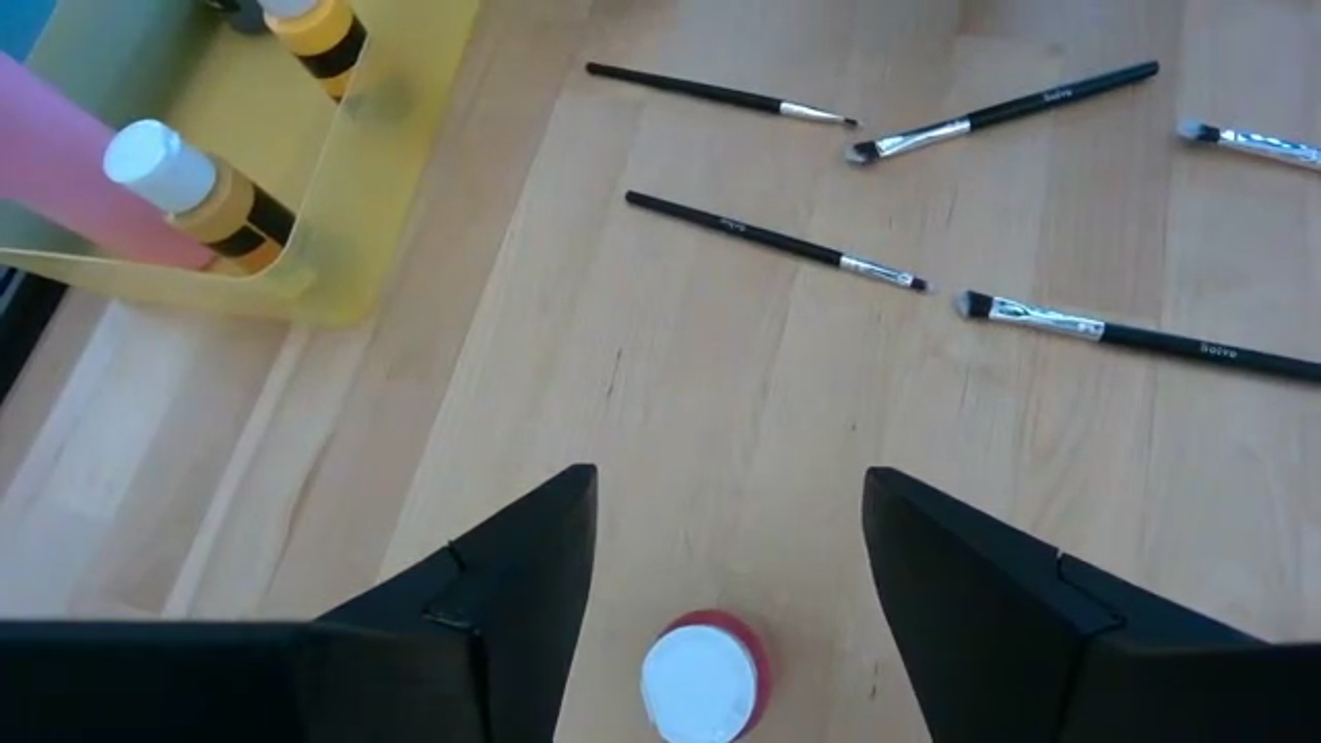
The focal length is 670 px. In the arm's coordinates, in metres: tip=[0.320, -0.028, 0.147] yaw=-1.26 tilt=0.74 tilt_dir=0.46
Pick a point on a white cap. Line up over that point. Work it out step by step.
White cap: at (702, 682)
Spot straight below the gripper: (752, 579)
Offset right in the picture ≈ -0.010 m
Offset up in the picture ≈ -0.031 m
Picture right, in the arm's axes = (cos(yaw), sin(yaw)) = (cos(-1.26), sin(-1.26)) = (0.306, -0.952)
Picture up, in the arm's axes = (-sin(yaw), cos(yaw)) = (0.952, 0.306)
Move = offset right × picture right + offset up × picture up = -0.010 × (0.306, -0.952) + (-0.031) × (0.952, 0.306) = (-0.033, 0.000) m
Goal = tip + move = (0.320, -0.028) + (-0.033, 0.000) = (0.287, -0.028) m
Length of the move = √((-0.033)² + 0.000²) = 0.033 m
Lined up to begin with (within 0.02 m)? 0.033 ≥ 0.02, so no
